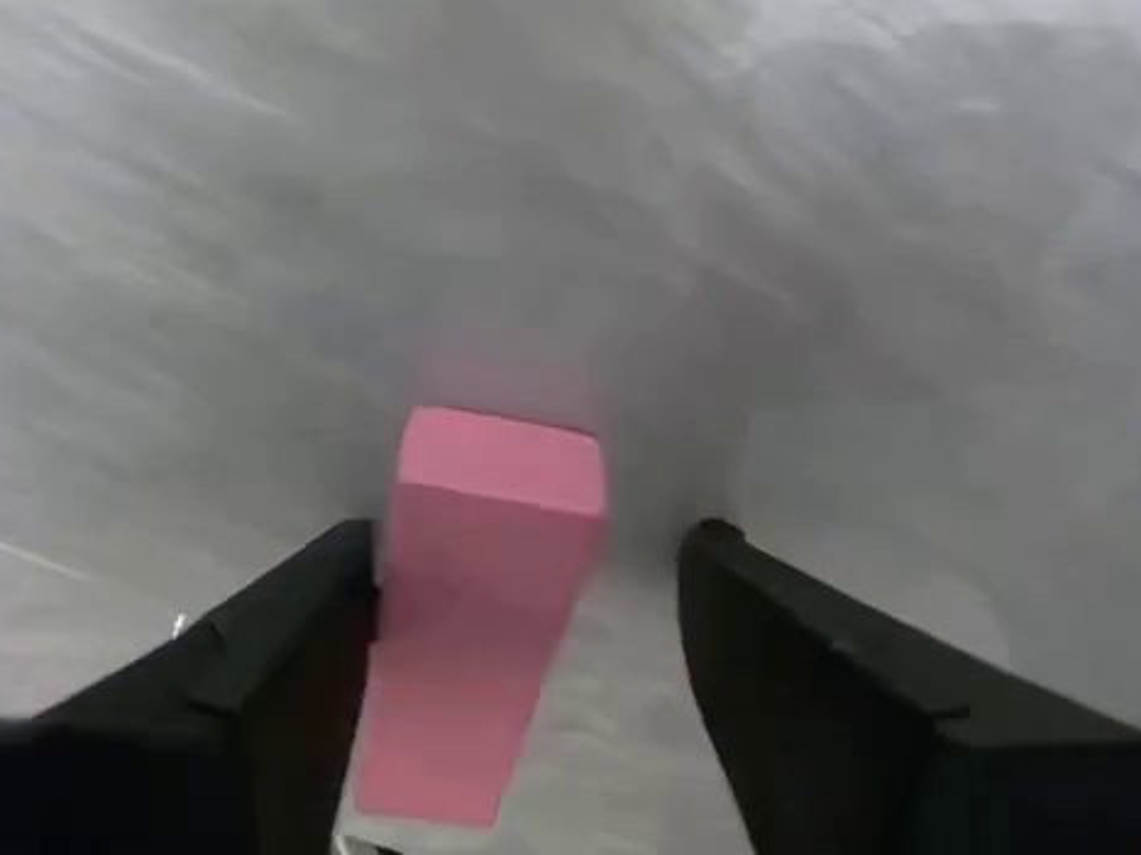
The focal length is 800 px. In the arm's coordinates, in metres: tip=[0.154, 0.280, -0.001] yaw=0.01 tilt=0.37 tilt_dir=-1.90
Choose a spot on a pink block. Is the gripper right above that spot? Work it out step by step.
Pink block: pixel (497, 497)
Spot straight below the gripper: (535, 549)
Gap right in the picture ≈ -0.005 m
Gap up in the picture ≈ 0.026 m
Picture right, in the arm's axes = (cos(yaw), sin(yaw)) = (cos(0.01), sin(0.01)) = (1.000, 0.010)
Picture up, in the arm's axes = (-sin(yaw), cos(yaw)) = (-0.010, 1.000)
Move = gap right × picture right + gap up × picture up = -0.005 × (1.000, 0.010) + 0.026 × (-0.010, 1.000) = (-0.005, 0.026) m
Target = tip + move = (0.154, 0.280) + (-0.005, 0.026) = (0.149, 0.306) m
Length of the move = √((-0.005)² + 0.026²) = 0.026 m
Lined up (within 0.02 m)? 0.026 ≥ 0.02, so no
